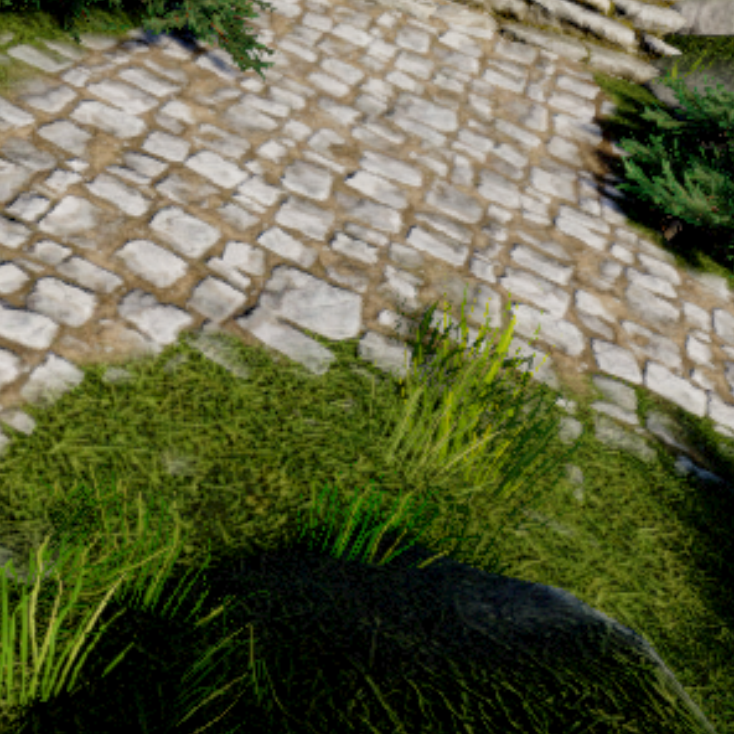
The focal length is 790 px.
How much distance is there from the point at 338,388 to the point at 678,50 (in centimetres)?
581

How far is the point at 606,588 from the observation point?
334 cm

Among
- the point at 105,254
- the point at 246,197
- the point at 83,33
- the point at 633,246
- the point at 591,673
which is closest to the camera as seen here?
the point at 591,673

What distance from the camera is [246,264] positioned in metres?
3.94

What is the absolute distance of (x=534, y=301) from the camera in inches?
183

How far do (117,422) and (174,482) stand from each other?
33 centimetres

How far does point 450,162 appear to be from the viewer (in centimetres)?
554

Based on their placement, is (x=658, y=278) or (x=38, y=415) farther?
(x=658, y=278)

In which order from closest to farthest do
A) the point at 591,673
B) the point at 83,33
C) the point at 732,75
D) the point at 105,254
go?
the point at 591,673 < the point at 105,254 < the point at 83,33 < the point at 732,75

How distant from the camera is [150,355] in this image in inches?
130

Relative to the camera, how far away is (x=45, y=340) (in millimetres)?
3097

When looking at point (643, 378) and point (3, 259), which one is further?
point (643, 378)

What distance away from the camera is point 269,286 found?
388 centimetres

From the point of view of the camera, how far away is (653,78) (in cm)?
729

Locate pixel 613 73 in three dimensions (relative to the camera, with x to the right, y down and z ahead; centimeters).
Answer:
(229, -277, 730)

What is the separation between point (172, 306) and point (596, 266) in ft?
9.50

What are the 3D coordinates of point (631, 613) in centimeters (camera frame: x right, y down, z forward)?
(95, 87, 330)

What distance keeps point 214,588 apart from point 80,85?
3342 millimetres

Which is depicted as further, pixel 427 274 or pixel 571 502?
pixel 427 274

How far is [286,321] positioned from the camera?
3.75 m

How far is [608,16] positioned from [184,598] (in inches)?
280

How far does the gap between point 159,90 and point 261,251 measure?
1.65 meters

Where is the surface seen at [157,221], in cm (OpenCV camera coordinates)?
(-108, -74, 390)
